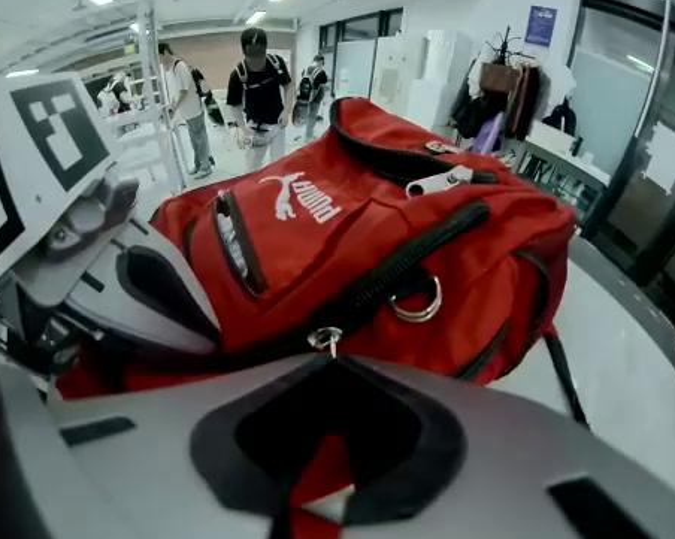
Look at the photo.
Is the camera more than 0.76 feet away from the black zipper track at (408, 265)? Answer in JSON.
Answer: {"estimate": false}
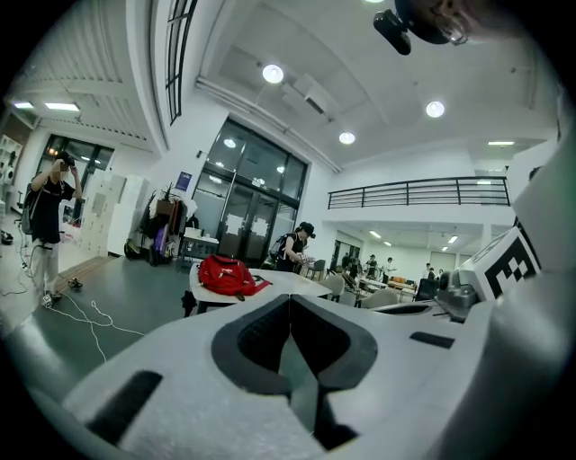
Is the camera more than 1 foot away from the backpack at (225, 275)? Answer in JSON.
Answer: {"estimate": true}
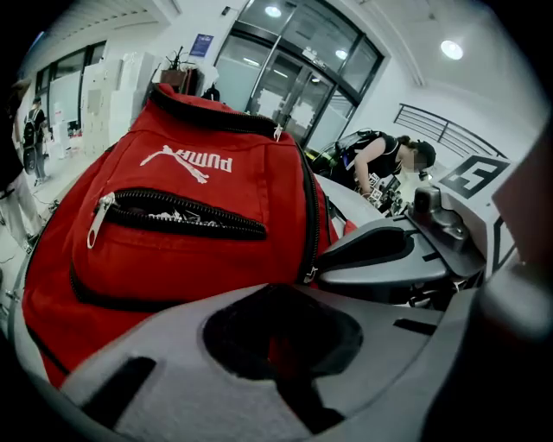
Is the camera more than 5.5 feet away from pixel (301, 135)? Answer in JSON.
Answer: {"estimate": true}
